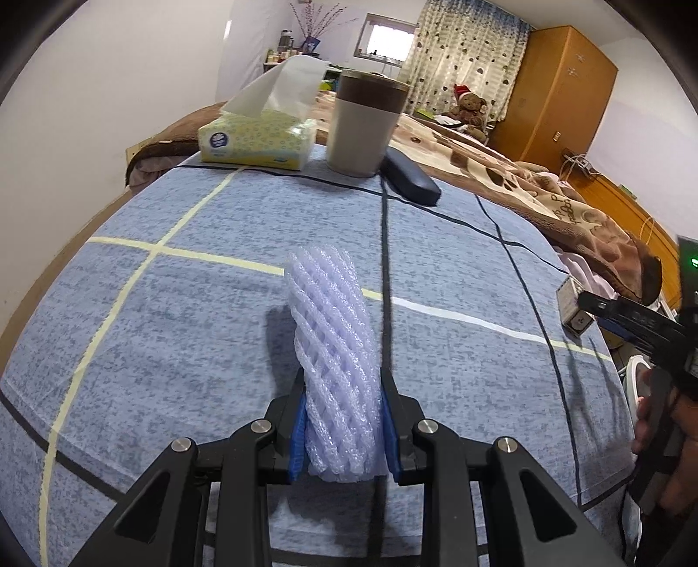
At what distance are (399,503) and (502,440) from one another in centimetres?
6.2

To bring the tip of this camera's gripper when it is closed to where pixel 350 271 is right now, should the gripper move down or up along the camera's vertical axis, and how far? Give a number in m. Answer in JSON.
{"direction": "up", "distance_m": 0.052}

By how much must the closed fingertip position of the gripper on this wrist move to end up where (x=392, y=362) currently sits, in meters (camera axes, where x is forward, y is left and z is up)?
(0.017, -0.026, 0.003)

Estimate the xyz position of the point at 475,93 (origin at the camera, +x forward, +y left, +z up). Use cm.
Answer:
(169.7, -120.9, 198.3)

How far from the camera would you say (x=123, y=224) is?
0.17 metres

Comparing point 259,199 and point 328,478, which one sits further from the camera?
point 259,199

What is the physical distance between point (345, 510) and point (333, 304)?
9.4 centimetres

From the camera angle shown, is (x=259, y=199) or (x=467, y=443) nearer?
(x=467, y=443)

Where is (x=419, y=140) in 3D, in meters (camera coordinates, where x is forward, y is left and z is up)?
(0.808, -0.266, 0.598)

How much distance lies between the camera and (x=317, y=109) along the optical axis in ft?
2.54

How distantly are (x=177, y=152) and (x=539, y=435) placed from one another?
698 mm

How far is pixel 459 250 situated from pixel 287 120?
24.1cm

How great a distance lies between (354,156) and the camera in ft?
0.96

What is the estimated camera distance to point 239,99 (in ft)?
0.75

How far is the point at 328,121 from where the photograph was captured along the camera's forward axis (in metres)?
0.68

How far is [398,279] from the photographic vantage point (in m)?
0.20

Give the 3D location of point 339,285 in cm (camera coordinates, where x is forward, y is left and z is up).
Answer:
(12.7, 0.3, 0.9)

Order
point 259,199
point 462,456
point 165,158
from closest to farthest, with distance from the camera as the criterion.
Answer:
1. point 462,456
2. point 259,199
3. point 165,158

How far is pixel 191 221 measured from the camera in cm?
18.6

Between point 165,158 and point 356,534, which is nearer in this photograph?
point 356,534

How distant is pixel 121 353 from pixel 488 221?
0.40 metres

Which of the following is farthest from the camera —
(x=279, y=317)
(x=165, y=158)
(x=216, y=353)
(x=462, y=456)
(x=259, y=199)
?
(x=165, y=158)

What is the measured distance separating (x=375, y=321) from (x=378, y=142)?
24.1 centimetres

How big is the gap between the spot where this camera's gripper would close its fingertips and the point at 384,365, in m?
0.03

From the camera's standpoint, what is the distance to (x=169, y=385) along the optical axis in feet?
0.35

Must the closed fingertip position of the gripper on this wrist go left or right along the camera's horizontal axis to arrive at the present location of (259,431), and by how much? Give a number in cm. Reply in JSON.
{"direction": "left", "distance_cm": 2.7}

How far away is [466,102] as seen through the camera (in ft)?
5.79
